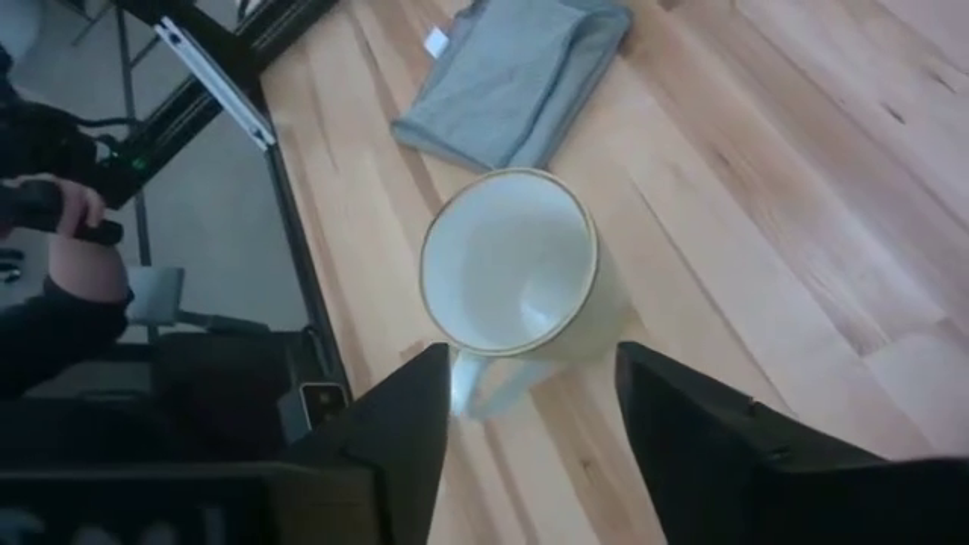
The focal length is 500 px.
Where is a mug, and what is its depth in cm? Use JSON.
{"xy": [523, 295], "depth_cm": 34.9}
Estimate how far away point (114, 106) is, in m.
2.59
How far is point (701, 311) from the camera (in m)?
0.30
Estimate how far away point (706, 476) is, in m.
0.07
